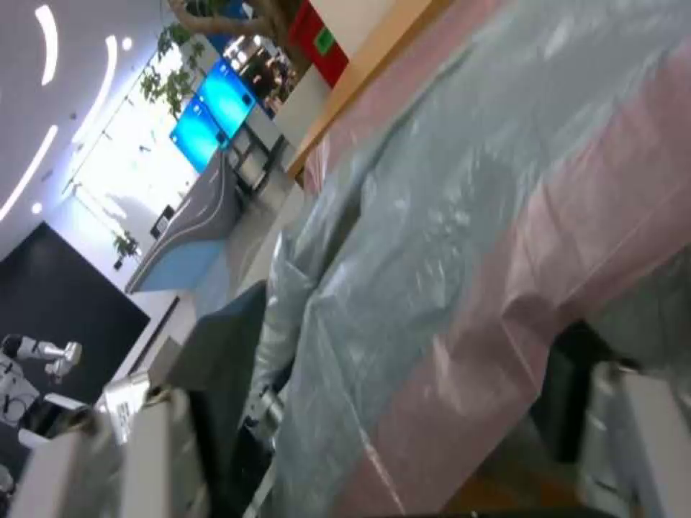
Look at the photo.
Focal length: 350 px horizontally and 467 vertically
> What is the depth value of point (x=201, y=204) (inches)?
I'd estimate 222.0 inches.
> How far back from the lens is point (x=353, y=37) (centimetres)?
Point (x=353, y=37) sits about 75.2 centimetres away.
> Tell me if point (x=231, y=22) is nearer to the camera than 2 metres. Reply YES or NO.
YES
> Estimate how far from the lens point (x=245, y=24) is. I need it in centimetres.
Approximately 122.6 centimetres.
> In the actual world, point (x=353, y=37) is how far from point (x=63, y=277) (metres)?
I'd say 6.435 metres.
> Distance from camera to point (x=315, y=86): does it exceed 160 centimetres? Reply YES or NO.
NO
